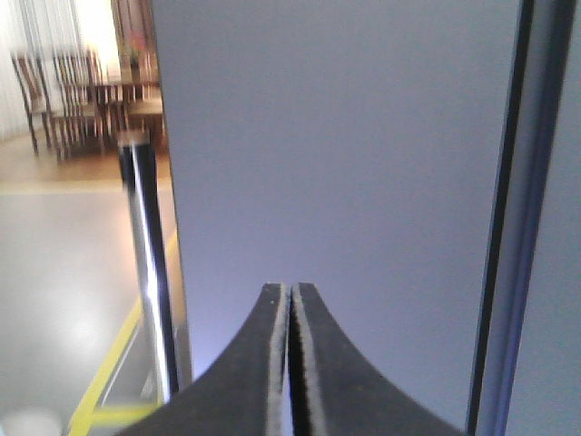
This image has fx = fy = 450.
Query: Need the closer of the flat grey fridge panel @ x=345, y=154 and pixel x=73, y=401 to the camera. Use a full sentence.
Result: Comparing how far the flat grey fridge panel @ x=345, y=154 and pixel x=73, y=401 are from the camera, the nearer is the flat grey fridge panel @ x=345, y=154.
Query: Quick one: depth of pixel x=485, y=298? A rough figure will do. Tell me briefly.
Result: The camera sees pixel x=485, y=298 at a depth of 58 centimeters.
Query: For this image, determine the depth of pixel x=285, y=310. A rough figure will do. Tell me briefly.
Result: Pixel x=285, y=310 sits 10 centimeters from the camera.
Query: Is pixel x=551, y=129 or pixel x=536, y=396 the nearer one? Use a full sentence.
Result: Comparing how far pixel x=551, y=129 and pixel x=536, y=396 are from the camera, the nearer is pixel x=551, y=129.
